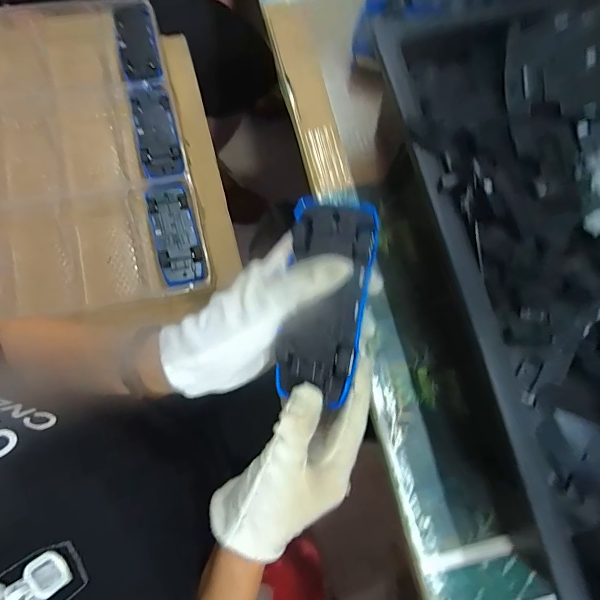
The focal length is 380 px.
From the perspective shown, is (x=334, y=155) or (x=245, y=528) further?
(x=334, y=155)

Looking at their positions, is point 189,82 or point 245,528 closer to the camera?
point 245,528

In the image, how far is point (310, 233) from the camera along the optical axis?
24.4cm

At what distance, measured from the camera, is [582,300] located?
0.313m

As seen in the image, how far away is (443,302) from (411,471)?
0.490ft

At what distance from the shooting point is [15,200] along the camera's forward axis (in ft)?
1.479

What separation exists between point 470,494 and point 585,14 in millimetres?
399

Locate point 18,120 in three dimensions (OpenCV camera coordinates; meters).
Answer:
(-0.391, -0.249, 0.514)

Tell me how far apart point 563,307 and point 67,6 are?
0.729 meters

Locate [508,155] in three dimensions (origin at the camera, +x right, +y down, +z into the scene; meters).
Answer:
(0.155, -0.108, 0.291)

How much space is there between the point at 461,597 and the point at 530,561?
2.47 inches

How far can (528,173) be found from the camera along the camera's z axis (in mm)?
289

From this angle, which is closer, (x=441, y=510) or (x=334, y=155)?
(x=441, y=510)

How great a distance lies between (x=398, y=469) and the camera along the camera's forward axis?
1.060ft

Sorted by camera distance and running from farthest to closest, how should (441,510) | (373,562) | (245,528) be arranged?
(373,562)
(441,510)
(245,528)

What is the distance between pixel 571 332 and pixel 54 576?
382 millimetres

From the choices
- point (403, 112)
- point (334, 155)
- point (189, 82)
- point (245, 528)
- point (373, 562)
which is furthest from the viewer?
point (373, 562)

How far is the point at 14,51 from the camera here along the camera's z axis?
558 millimetres

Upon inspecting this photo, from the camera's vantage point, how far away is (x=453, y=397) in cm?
33.4

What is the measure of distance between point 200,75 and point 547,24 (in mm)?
566

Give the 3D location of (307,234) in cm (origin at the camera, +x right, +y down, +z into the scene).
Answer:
(0.4, -4.2, 24.5)

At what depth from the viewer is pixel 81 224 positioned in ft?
1.630

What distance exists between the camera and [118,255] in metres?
0.485
